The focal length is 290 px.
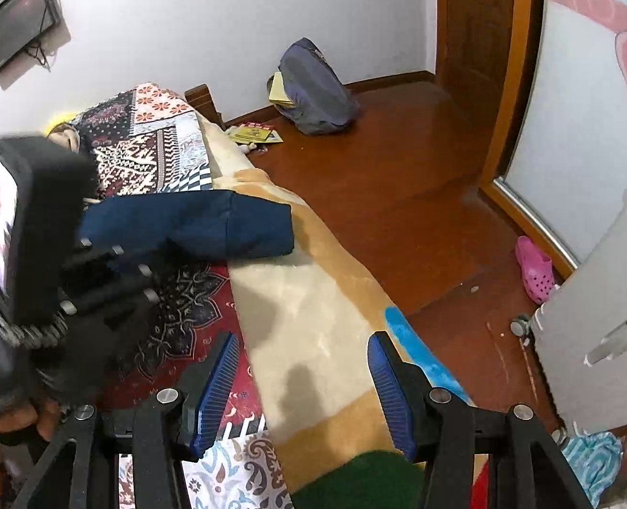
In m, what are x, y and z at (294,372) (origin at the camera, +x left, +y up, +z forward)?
(0.011, -0.070, 0.165)

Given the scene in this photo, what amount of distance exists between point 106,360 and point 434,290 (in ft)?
2.63

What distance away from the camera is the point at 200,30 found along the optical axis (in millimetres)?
926

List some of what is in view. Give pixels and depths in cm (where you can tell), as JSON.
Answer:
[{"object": "screen", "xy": [15, 23]}, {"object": "pink shoe", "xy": [533, 267], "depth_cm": 69.3}, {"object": "white cabinet", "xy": [620, 313]}, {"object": "wooden door", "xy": [475, 46], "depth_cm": 112.0}, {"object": "grey bag", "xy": [317, 90], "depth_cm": 116.6}]

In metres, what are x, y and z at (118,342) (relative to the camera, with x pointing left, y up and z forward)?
(0.095, -0.042, 0.117)

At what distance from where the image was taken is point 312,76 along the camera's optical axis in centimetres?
114.1

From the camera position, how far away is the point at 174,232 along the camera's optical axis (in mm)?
222

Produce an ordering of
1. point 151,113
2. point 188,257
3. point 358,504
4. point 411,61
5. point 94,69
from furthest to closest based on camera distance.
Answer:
point 411,61, point 94,69, point 151,113, point 188,257, point 358,504

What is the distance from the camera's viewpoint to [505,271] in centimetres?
76.8

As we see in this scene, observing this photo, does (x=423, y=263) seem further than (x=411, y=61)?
No

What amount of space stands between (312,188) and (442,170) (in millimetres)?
530

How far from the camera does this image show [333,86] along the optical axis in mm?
1186

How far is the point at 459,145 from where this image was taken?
117.2cm

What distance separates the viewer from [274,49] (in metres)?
1.15

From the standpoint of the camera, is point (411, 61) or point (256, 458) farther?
point (411, 61)

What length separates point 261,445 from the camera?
0.13 m

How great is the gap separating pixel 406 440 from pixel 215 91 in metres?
1.48

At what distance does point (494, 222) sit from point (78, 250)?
1.08 m
